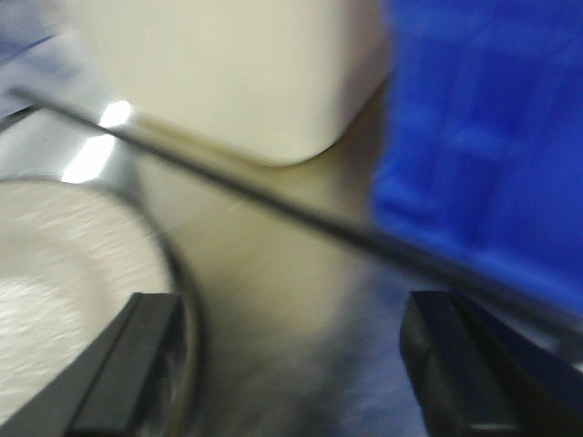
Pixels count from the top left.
the surface at (150,413) z-depth - 82 mm.
viewer distance to the bare tabletop at (301,273) - 285 mm.
straight-line distance the plate at (54,273) to the surface at (394,390) - 190 mm.
the plate at (54,273) distance from lens - 246 mm.
range to the surface at (367,315) - 261 mm.
deeper of the surface at (176,157) and the surface at (339,96) - The surface at (176,157).
deeper object, the surface at (324,116) vs the surface at (484,30) - The surface at (324,116).
